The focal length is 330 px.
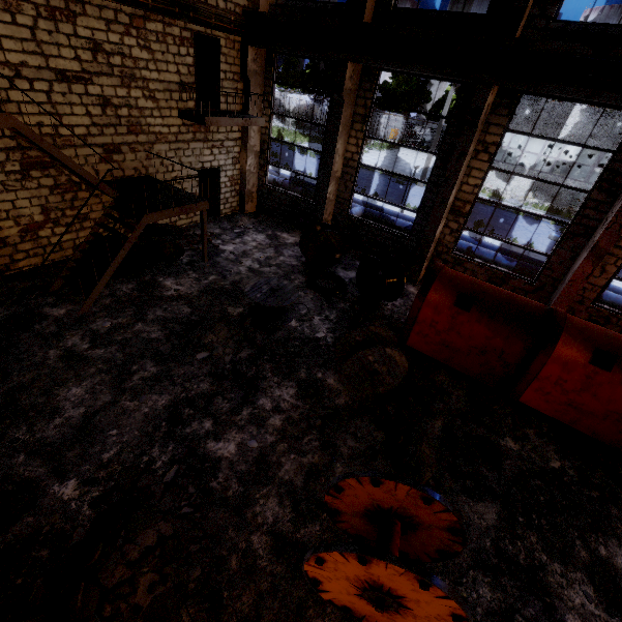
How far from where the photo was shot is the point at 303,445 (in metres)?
6.49

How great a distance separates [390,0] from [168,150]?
28.4ft

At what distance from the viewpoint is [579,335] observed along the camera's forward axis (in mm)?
7522

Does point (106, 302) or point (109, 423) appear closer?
point (109, 423)

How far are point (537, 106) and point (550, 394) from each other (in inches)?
1157

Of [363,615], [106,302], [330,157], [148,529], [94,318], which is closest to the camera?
[363,615]

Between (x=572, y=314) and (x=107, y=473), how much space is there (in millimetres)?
13421

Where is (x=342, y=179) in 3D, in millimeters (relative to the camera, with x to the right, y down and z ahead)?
(1254, -5362, 13395)

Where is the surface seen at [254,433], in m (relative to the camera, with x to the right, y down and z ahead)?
(-1.12, 2.39, 6.53)

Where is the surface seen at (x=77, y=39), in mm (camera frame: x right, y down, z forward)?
(-6036, -7001, 8400)

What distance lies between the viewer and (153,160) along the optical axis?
11.5 m

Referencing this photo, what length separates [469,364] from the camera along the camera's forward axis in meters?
8.68

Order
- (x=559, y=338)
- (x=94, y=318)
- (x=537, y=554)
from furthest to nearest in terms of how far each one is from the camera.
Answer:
(x=94, y=318) > (x=559, y=338) > (x=537, y=554)

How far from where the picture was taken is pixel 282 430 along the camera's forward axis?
6.70 metres

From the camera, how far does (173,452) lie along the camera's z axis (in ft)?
19.7

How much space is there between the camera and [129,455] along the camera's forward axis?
19.2ft

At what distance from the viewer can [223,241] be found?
521 inches

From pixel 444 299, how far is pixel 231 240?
8.68 m

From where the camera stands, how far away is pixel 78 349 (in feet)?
24.9

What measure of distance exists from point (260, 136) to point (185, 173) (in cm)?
403

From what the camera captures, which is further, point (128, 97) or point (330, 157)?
point (330, 157)

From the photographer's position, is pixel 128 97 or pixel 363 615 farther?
pixel 128 97

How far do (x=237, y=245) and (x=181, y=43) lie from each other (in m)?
6.68
